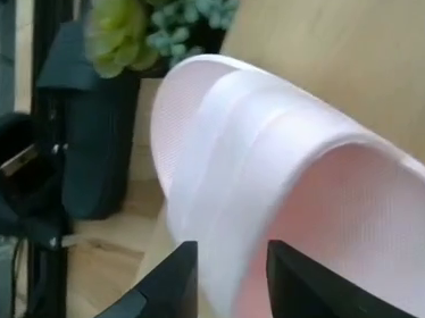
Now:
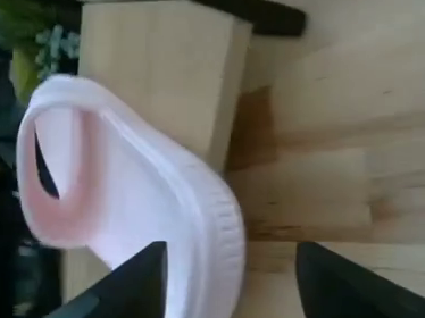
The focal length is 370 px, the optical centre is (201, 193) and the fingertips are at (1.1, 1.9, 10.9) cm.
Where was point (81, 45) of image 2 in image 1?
[238, 17]
